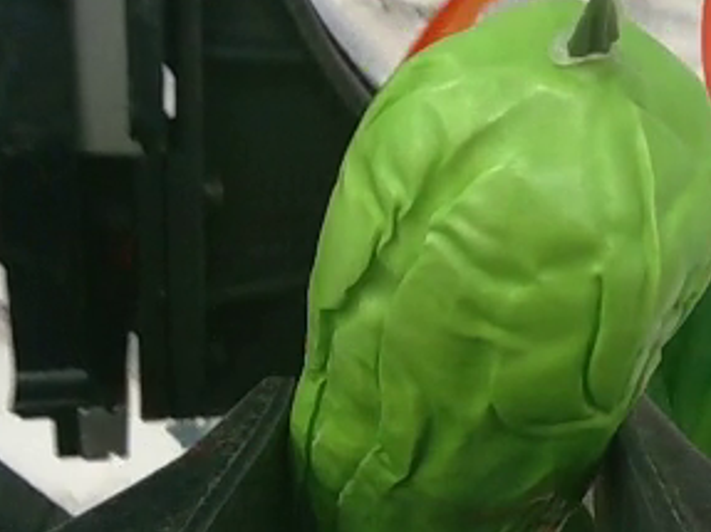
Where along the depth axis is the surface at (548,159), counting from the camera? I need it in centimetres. About 9.9 cm
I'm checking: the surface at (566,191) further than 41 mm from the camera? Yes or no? Yes
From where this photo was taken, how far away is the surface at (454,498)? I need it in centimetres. About 11.4 cm
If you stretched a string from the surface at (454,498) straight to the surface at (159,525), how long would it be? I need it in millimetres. About 36 mm
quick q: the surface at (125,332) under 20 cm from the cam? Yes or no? Yes
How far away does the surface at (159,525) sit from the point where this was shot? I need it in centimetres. About 9.3 cm
